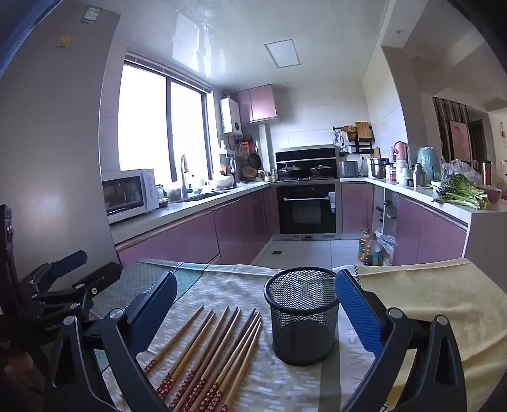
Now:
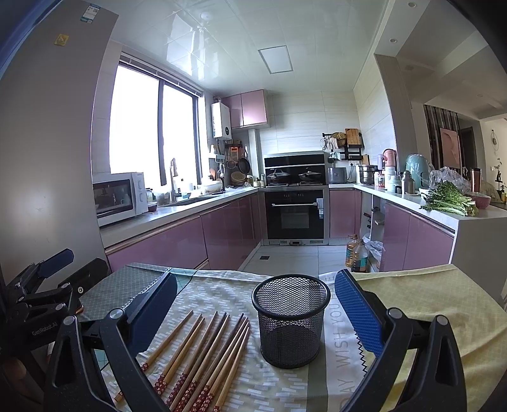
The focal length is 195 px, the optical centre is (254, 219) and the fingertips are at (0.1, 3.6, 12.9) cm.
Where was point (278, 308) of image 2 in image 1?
[290, 302]
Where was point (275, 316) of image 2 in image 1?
[288, 311]
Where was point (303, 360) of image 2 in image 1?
[316, 357]
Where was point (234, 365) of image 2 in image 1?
[245, 362]
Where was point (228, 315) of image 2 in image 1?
[239, 310]
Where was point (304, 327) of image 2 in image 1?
[317, 322]
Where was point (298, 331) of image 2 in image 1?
[311, 326]
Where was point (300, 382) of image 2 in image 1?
[313, 380]
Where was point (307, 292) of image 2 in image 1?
[321, 285]
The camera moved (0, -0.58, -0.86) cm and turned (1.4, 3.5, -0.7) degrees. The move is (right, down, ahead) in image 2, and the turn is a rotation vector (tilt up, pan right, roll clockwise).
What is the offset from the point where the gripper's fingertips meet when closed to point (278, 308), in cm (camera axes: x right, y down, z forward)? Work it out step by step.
Match in image 1: (290, 302)
Lens distortion: small
With the camera's turn undone = (290, 302) rotated by (-1.4, -3.5, 0.7) degrees = (277, 307)
Parallax in x = 277 - 278 = -1 px, too small to triangulate
Depth ≈ 22.8 cm
Right of the camera ≈ 3.0 cm
Down from the camera ≈ 11.3 cm
From the fingertips = (right, down, depth) - fingertips = (3.0, 11.3, 22.8) - (0.1, 3.6, 12.9) = (2.9, 7.7, 9.9) cm
Between the fingers? no
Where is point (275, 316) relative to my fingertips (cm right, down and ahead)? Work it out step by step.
Match in image 1: (288, 311)
Lens distortion: small
With the camera's turn undone = (288, 311) rotated by (-1.4, -3.5, 0.7) degrees = (275, 316)
Parallax in x = 275 - 275 = 0 px, too small to triangulate
Depth ≈ 17.2 cm
Right of the camera ≈ 2.0 cm
Down from the camera ≈ 9.4 cm
From the fingertips = (right, down, depth) - fingertips = (2.0, 9.4, 17.2) - (0.1, 3.6, 12.9) = (1.9, 5.8, 4.3) cm
Between the fingers? no
